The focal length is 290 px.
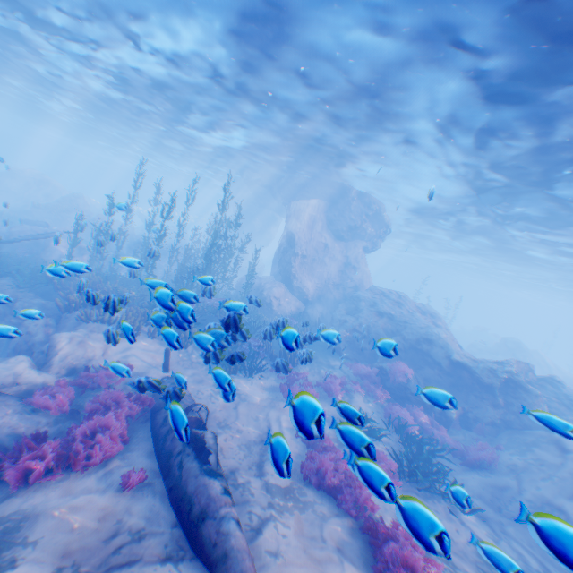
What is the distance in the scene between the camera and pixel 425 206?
75.8ft

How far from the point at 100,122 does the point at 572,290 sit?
60903 mm

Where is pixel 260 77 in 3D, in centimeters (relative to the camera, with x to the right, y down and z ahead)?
(-118, -936, 1283)

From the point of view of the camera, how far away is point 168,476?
19.7ft

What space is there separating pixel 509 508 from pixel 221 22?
63.0 feet

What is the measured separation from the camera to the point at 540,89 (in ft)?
28.2

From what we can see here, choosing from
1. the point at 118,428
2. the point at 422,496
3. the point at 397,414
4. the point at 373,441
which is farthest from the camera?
the point at 397,414

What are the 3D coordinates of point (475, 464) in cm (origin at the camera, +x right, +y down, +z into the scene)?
(737, 692, 1115)

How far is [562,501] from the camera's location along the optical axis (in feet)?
29.2

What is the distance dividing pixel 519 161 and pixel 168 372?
678 inches

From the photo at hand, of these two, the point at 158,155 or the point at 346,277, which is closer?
the point at 346,277

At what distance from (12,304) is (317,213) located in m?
19.5

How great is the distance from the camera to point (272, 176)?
28.4 m

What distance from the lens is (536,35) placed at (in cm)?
709

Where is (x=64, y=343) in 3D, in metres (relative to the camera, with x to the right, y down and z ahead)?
(-7.47, 1.91, 9.62)

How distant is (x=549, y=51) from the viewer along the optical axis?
24.2 ft

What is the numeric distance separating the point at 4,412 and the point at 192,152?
1205 inches

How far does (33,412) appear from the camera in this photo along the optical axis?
6918 mm

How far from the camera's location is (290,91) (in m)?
13.2

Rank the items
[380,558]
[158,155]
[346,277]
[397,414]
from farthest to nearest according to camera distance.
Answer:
1. [158,155]
2. [346,277]
3. [397,414]
4. [380,558]

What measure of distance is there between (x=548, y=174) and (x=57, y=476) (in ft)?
65.1

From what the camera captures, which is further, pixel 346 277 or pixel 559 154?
pixel 346 277

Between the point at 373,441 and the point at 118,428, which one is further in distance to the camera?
the point at 373,441
